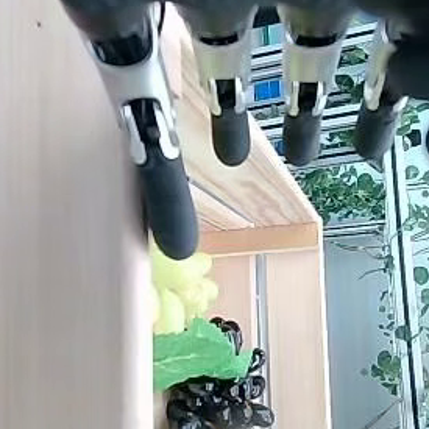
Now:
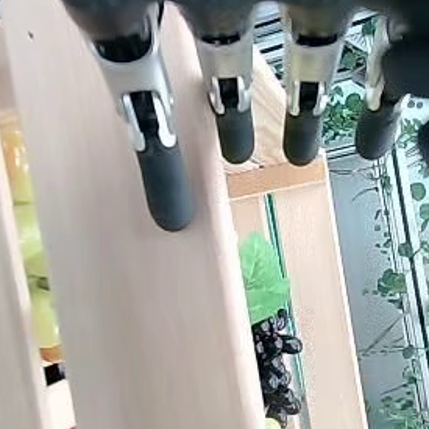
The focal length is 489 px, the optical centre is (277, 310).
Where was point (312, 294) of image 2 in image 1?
[293, 365]
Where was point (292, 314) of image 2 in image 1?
[269, 385]
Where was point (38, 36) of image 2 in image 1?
out of view
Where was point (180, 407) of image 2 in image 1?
out of view
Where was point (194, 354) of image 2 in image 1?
[76, 403]
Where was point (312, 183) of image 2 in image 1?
[305, 248]
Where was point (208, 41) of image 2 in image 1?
on the gripper
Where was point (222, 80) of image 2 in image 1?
on the gripper
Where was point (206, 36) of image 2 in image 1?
on the gripper
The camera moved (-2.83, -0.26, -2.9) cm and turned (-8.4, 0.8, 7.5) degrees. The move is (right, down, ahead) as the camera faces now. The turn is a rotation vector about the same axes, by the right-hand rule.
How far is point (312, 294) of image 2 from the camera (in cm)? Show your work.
In image 1: (293, 365)
Lens distortion: small
With the camera's turn undone = (293, 365) rotated by (8.4, -0.8, -7.5) degrees = (288, 291)
Parallax in x = 288 - 312 = -24 px
Pixels from centre = 288 - 277 = 11 px
Depth = (focal length * move right - pixels from centre * move ahead) / parallax = (489 * (-2.83) - 11 * (-2.9)) / (-24) = (-1383.87 - (-31.9)) / (-24) = -1351.97 / (-24) = 56.3 cm
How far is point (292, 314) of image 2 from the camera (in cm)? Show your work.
In image 1: (269, 385)
Lens distortion: small
With the camera's turn undone = (269, 385) rotated by (8.4, -0.8, -7.5) degrees = (267, 314)
Parallax in x = 267 - 292 = -25 px
Pixels from centre = 267 - 277 = -10 px
Depth = (focal length * move right - pixels from centre * move ahead) / parallax = (489 * (-2.83) - (-10) * (-2.9)) / (-25) = (-1383.87 - 29) / (-25) = -1412.87 / (-25) = 56.5 cm
